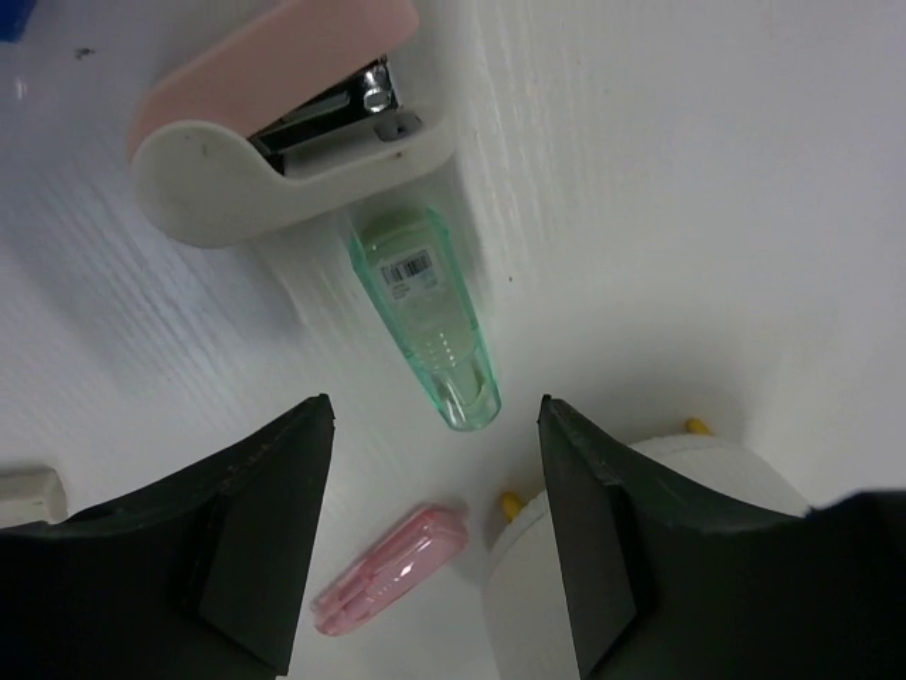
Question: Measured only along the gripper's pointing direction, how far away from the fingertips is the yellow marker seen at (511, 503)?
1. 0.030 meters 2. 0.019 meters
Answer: 2

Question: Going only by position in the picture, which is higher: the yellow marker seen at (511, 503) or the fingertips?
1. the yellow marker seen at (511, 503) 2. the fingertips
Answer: 2

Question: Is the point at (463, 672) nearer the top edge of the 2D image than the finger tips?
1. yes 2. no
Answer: 2

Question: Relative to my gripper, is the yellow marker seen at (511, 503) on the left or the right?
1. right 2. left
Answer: 1

